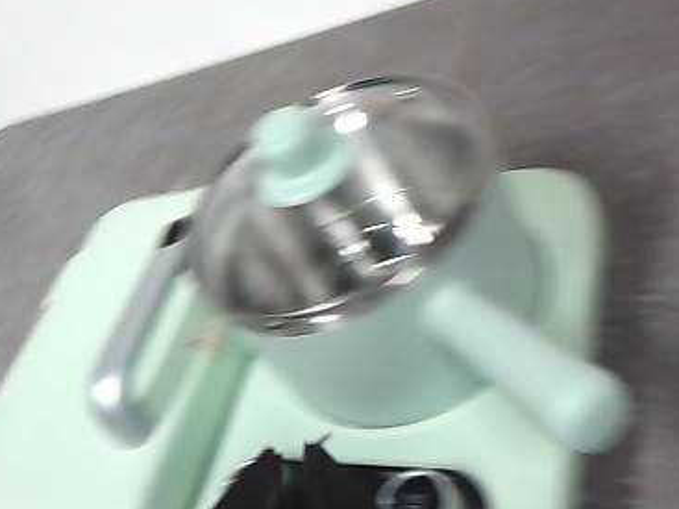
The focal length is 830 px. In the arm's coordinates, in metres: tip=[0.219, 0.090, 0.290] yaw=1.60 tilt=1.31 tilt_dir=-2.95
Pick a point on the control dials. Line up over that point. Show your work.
Control dials: pixel (422, 506)
Spot straight below the gripper: below the picture
Gap right in the picture ≈ -0.049 m
Gap up in the picture ≈ 0.128 m
Picture right, in the arm's axes = (cos(yaw), sin(yaw)) = (cos(1.60), sin(1.60)) = (-0.029, 1.000)
Picture up, in the arm's axes = (-sin(yaw), cos(yaw)) = (-1.000, -0.029)
Move = gap right × picture right + gap up × picture up = -0.049 × (-0.029, 1.000) + 0.128 × (-1.000, -0.029) = (-0.127, -0.053) m
New position = tip + move = (0.219, 0.090) + (-0.127, -0.053) = (0.092, 0.037) m
Length of the move = √((-0.127)² + (-0.053)²) = 0.138 m
Lined up before the move (within 0.02 m)? 0.138 ≥ 0.02, so no
